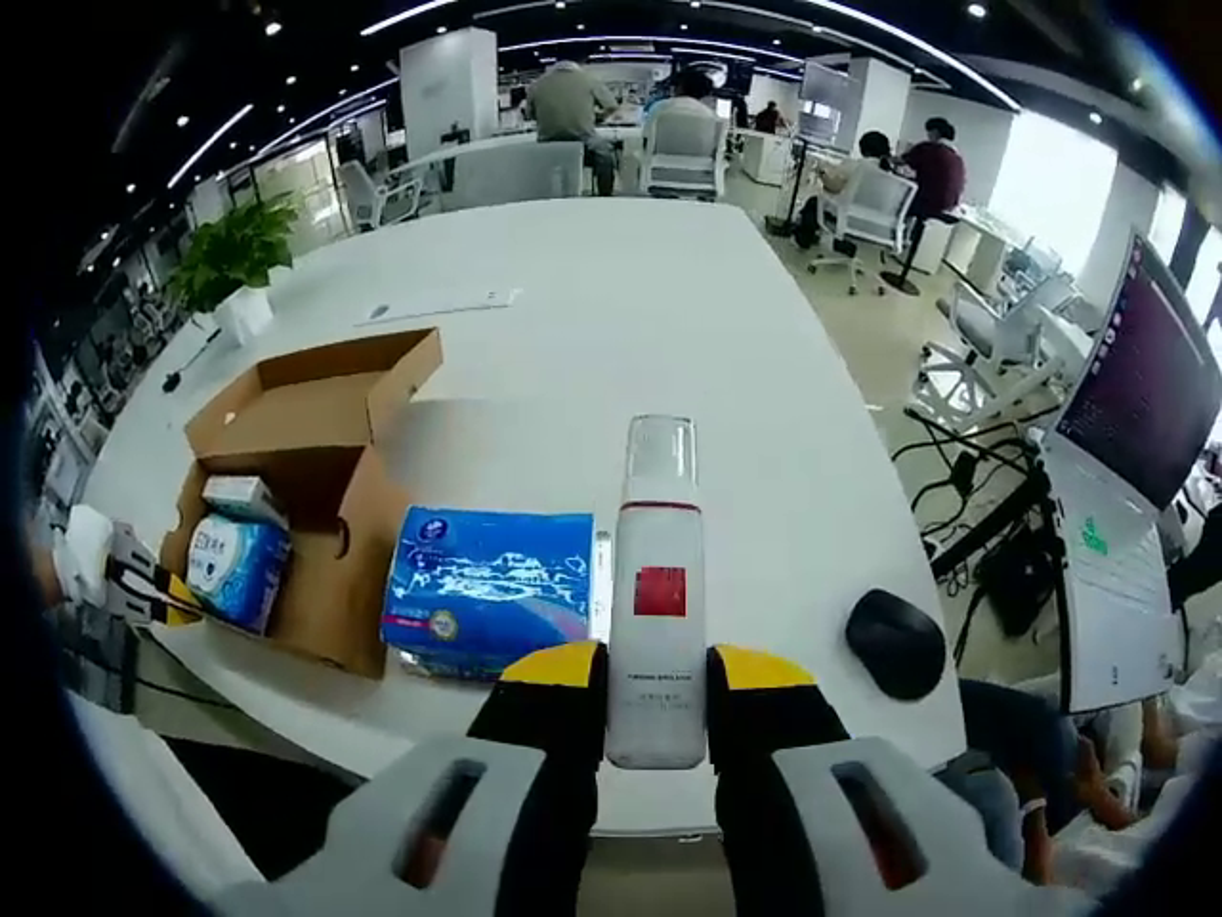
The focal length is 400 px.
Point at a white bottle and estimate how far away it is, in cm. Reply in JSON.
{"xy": [659, 583], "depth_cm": 10.4}
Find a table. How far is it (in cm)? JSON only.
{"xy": [611, 306], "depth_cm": 52.3}
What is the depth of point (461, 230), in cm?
77.7
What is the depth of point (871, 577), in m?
0.292
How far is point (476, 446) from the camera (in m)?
0.366
